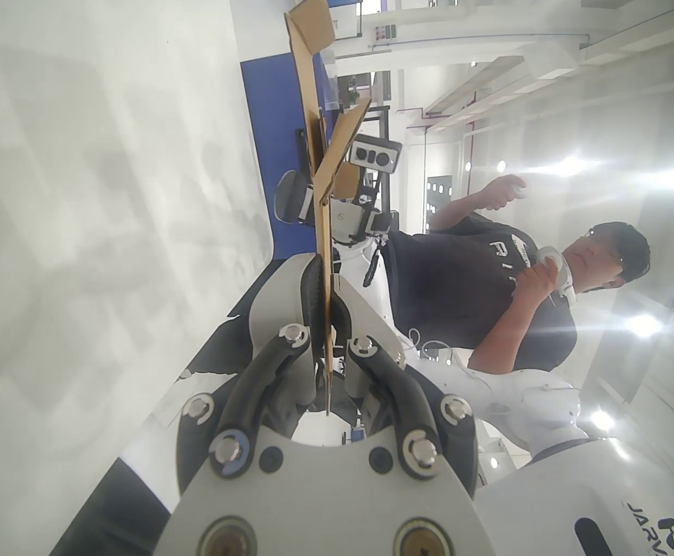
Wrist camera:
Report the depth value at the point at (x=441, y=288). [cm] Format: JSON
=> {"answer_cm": 78}
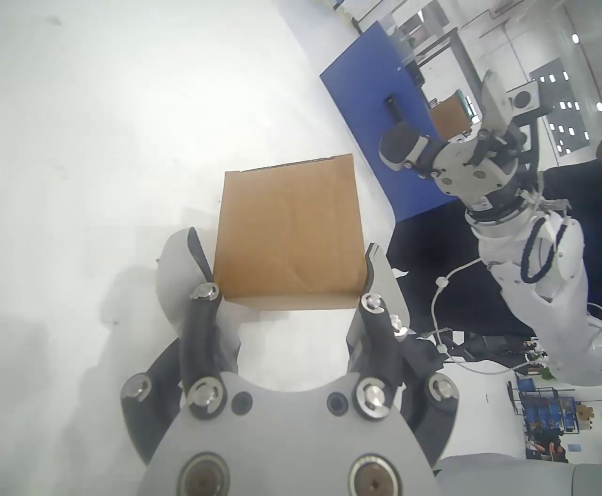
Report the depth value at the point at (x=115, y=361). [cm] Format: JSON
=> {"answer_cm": 12}
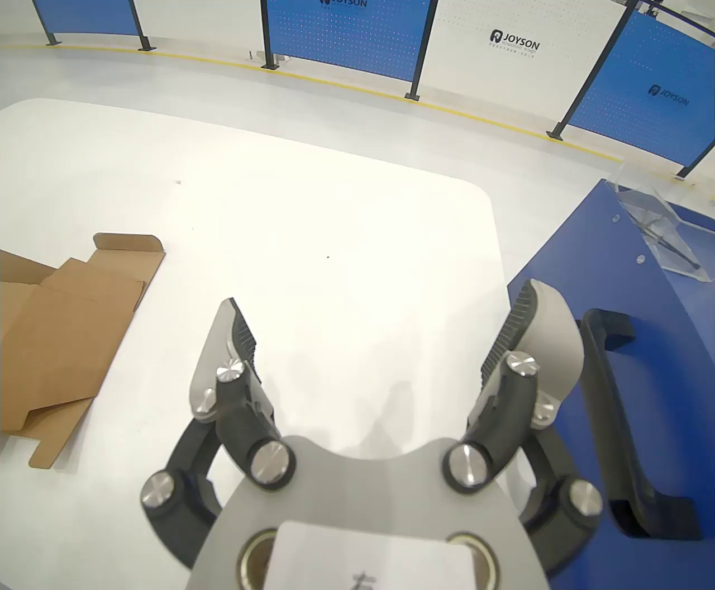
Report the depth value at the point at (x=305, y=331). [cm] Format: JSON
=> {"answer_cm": 27}
